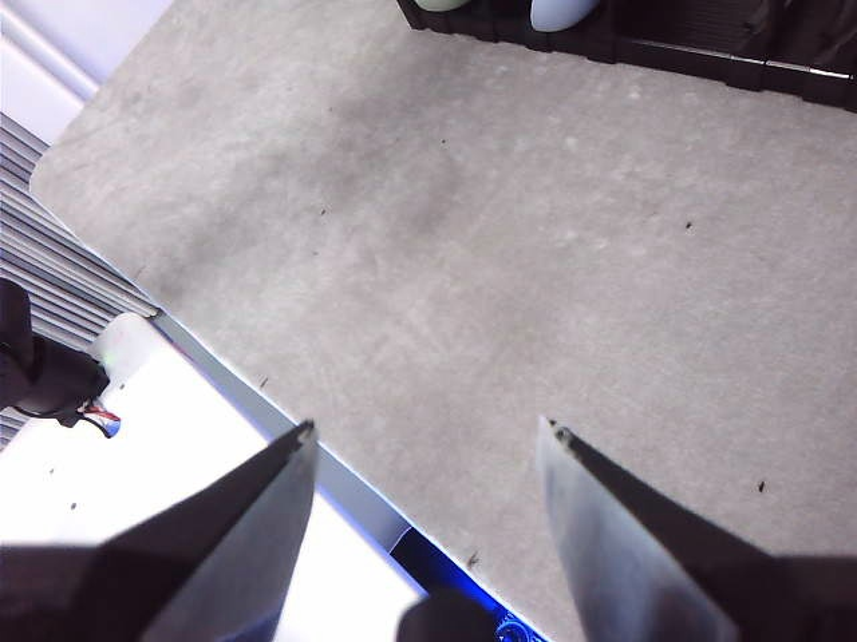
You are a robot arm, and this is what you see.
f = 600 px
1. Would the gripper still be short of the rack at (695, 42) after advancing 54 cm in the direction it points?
No
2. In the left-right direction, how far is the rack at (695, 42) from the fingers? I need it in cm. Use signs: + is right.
+18.1
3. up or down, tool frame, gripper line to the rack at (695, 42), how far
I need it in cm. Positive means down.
-10.0
